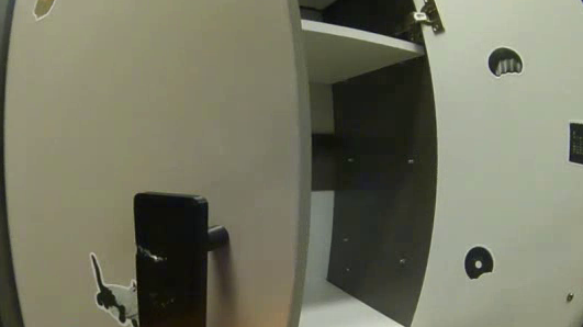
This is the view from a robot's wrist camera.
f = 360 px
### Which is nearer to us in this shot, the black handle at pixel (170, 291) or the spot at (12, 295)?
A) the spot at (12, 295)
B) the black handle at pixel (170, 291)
B

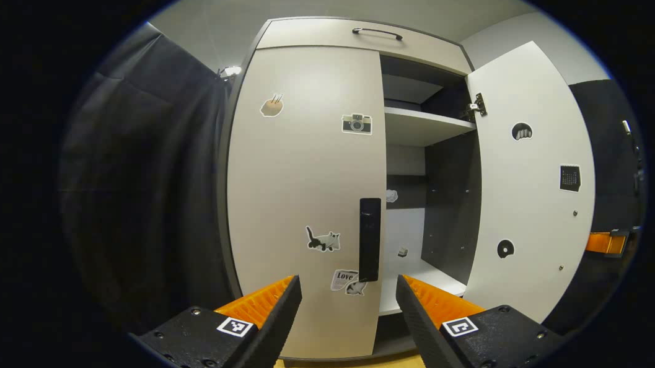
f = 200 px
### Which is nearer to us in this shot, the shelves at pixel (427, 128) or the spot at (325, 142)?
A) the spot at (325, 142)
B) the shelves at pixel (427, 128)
A

